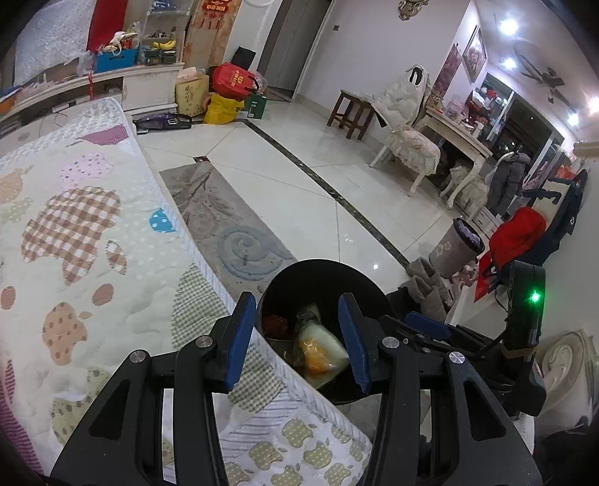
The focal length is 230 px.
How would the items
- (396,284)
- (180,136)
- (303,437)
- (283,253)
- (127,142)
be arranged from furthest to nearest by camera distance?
(180,136) → (396,284) → (283,253) → (127,142) → (303,437)

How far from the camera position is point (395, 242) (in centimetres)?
121.5

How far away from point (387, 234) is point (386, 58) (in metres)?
2.147

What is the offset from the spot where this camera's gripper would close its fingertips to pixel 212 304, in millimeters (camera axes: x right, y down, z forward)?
(-61, 9, 26)

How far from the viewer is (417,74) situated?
1265mm

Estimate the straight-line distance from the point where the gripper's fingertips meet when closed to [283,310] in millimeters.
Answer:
246

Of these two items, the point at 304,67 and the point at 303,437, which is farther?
the point at 304,67

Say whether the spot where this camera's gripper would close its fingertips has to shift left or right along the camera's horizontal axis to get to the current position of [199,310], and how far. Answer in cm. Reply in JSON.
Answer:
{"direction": "left", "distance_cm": 6.9}

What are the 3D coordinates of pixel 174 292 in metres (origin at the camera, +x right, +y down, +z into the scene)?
(-0.090, 0.035, 0.151)

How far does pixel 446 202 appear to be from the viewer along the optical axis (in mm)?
2009

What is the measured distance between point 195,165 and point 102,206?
3.486 ft

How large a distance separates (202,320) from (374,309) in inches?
10.70

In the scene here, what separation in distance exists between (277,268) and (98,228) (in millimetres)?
693

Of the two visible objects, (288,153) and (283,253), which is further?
(288,153)

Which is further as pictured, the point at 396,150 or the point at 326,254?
the point at 396,150

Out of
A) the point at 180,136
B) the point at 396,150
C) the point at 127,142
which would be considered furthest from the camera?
the point at 396,150

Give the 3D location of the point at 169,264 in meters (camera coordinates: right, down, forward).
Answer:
(-0.101, 0.016, 0.164)

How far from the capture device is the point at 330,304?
378 millimetres

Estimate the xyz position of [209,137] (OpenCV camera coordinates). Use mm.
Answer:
(-593, -725, 1362)

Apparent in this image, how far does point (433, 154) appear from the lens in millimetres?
1473

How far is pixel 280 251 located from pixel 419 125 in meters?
2.107

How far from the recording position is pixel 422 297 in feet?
2.775

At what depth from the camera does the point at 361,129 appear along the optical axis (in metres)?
2.308

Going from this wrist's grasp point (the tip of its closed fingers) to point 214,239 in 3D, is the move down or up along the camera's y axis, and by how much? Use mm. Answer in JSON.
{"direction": "up", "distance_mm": 53}

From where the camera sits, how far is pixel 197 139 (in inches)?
51.29

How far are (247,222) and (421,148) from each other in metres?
1.450

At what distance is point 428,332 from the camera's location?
0.211 m
